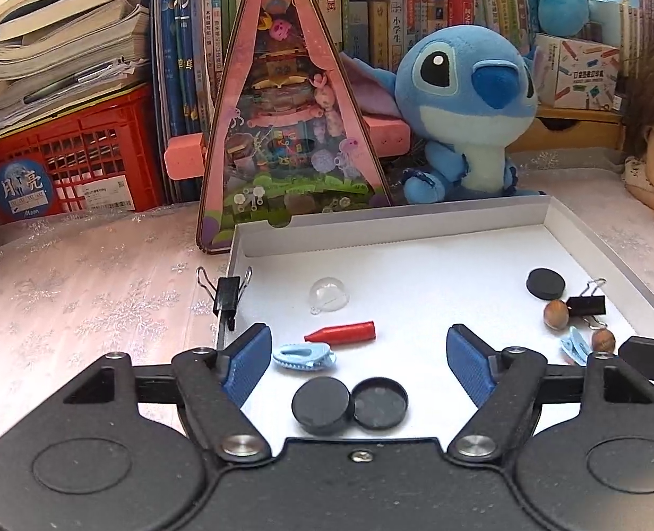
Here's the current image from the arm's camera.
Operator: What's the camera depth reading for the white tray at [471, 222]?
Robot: 13.5 inches
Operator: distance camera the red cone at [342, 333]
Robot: 9.9 inches
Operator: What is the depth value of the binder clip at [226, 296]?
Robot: 9.8 inches
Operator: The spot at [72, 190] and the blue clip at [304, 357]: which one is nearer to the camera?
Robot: the blue clip at [304, 357]
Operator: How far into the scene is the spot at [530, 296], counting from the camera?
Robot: 11.0 inches
